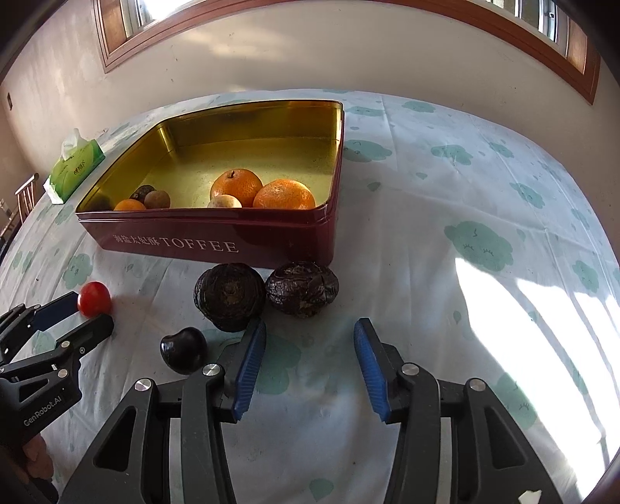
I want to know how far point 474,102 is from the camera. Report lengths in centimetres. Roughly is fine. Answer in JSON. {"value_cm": 37}
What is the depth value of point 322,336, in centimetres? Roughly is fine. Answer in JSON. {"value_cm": 13}
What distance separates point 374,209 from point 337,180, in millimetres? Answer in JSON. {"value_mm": 59}
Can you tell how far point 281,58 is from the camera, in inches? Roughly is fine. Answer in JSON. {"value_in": 16}
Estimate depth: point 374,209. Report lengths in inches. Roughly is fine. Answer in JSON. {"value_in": 7}
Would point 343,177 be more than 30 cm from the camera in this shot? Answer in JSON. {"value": false}
